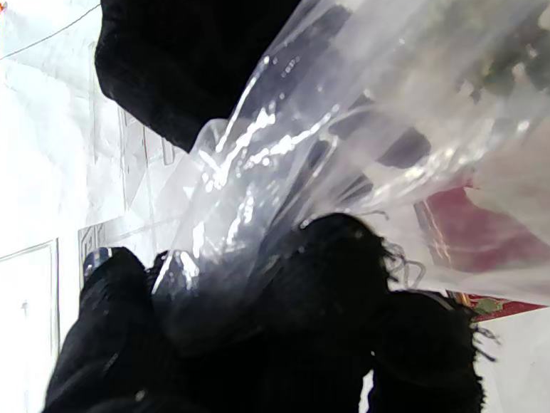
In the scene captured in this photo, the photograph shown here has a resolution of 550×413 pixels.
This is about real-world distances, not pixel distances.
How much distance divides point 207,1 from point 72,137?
2.108 ft

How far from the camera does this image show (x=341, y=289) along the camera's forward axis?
6.7cm

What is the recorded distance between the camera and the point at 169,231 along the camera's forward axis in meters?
0.585

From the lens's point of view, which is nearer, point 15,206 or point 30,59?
point 15,206

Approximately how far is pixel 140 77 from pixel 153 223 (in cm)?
48.9

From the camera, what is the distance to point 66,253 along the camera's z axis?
617mm

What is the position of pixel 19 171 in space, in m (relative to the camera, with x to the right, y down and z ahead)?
(-0.492, -0.069, 0.695)

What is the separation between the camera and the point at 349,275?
0.068 m

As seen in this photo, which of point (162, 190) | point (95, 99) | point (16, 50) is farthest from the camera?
point (16, 50)

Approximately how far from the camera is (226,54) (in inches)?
6.04

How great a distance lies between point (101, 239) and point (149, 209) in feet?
0.327

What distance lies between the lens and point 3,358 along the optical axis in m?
0.581

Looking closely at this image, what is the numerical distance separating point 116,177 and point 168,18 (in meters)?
0.547

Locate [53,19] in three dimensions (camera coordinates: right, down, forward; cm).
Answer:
(-46.3, -39.0, 78.1)

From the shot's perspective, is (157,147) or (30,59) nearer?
(157,147)

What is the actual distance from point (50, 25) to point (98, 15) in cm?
12.5

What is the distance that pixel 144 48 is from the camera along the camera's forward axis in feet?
0.451

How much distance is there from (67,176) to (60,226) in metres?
0.092

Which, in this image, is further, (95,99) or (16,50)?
(16,50)

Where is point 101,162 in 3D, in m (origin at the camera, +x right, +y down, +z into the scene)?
(-0.304, -0.077, 0.653)

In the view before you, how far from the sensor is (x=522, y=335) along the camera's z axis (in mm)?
447

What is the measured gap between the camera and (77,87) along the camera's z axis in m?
0.716

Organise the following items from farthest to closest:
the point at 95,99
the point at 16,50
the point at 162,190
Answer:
the point at 16,50 > the point at 95,99 > the point at 162,190
